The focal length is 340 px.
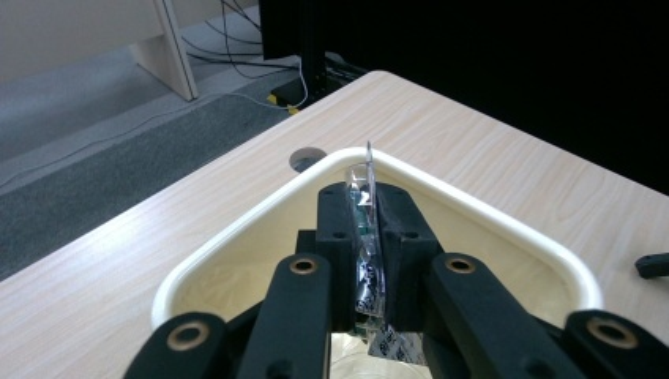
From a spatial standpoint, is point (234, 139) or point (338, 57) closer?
point (234, 139)

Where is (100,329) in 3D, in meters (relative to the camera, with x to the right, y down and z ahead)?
(-0.194, 0.115, 0.281)

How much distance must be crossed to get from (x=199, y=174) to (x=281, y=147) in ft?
0.35

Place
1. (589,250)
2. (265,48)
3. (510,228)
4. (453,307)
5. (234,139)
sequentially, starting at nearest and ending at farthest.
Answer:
(453,307)
(510,228)
(589,250)
(234,139)
(265,48)

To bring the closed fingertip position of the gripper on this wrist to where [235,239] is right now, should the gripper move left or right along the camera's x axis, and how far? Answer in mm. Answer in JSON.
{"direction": "left", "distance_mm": 60}

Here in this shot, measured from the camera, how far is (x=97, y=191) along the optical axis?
4.089 ft

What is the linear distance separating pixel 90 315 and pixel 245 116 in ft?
4.53

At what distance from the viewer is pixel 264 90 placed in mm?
1722

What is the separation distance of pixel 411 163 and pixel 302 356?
39.7 cm

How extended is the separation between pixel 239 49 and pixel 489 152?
189.8 cm

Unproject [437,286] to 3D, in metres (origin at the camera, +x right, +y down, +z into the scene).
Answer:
(0.021, 0.019, 0.069)

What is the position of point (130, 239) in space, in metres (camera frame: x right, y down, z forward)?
(-0.206, 0.050, 0.343)

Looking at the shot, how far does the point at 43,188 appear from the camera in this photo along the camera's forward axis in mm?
1252

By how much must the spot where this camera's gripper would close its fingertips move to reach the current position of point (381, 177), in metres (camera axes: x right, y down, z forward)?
(0.021, -0.015, 0.108)

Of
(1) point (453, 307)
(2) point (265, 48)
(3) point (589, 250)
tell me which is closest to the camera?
(1) point (453, 307)

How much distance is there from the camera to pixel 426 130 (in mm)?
475

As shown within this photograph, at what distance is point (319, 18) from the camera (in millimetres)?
1403

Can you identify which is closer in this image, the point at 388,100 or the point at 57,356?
the point at 57,356

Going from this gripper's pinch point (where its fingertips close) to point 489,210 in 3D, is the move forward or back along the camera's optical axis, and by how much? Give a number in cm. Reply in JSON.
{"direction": "forward", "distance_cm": 6.9}

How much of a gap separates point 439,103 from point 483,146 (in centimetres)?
10.7

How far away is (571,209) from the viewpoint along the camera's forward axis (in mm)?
385

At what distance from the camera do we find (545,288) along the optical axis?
0.18 metres

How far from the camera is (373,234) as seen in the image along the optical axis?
0.09 m

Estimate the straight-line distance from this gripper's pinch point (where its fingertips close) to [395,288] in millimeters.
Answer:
35

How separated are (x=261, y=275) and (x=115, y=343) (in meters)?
0.16

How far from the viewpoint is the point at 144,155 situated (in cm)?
138.2

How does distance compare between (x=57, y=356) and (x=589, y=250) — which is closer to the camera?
(x=57, y=356)
